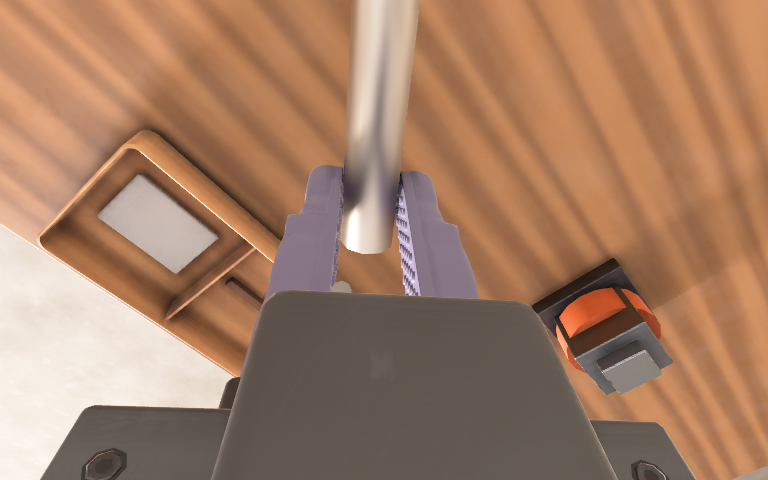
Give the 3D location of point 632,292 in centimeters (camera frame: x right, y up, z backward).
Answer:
(23.2, -4.9, -42.9)

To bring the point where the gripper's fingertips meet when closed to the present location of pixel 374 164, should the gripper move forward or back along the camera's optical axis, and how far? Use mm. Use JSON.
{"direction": "back", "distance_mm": 21}

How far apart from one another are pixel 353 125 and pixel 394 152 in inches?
0.61

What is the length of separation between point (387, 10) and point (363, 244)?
2.96 inches

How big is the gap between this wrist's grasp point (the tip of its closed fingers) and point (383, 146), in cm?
2.6

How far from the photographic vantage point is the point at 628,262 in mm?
437

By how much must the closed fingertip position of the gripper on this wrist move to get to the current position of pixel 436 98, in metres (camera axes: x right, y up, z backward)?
(0.045, 0.089, -0.180)

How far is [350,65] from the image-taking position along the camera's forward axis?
0.450 feet

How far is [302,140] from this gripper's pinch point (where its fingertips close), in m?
0.211

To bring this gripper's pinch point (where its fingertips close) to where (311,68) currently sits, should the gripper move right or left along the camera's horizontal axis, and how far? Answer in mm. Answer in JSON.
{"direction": "left", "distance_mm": 48}

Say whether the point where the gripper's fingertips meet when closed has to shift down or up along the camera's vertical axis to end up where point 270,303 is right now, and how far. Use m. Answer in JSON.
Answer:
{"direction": "down", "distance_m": 0.025}

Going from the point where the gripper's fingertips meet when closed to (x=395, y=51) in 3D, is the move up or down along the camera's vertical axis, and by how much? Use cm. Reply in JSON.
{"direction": "up", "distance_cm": 3.5}

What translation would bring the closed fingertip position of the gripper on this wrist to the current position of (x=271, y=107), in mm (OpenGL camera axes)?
(-80, 82, -179)

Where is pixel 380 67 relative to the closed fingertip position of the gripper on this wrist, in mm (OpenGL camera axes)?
(4, 31, 36)

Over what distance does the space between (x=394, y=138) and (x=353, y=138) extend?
0.043 ft

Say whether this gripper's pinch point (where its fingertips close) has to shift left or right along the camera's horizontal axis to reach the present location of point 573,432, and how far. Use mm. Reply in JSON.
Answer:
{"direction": "right", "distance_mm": 21}

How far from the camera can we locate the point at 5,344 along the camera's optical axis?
1.417 metres

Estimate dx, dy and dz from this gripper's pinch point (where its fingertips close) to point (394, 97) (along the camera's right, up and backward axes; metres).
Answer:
(0.008, 0.024, 0.031)

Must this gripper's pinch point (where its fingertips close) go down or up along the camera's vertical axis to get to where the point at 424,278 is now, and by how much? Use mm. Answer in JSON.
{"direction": "down", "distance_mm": 28}

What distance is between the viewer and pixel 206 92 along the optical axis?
1.112 feet
